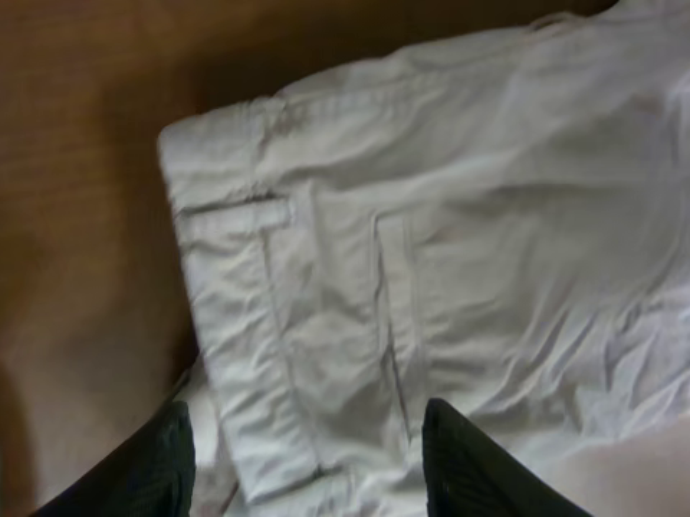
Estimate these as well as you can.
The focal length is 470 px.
By how much does the camera's distance to the spot at pixel (610, 375) exceed its distance to the spot at pixel (223, 170)? (in centimetres)
=> About 8.2 centimetres
By how much does the camera's distance to the spot at pixel (656, 371) exceed its distance to the spot at pixel (128, 385)? (in centimetres)
=> About 4.2 centimetres
Between the spot at pixel (128, 385) and the spot at pixel (199, 147), how far is it? (in centimetres)
=> About 14.3 centimetres
What's the depth of the spot at pixel (10, 157) in this frame? (in centimetres)
=> About 21.2 centimetres
What's the z-distance of the spot at pixel (199, 147) from the camera? (in centimetres)
=> About 19.6 centimetres
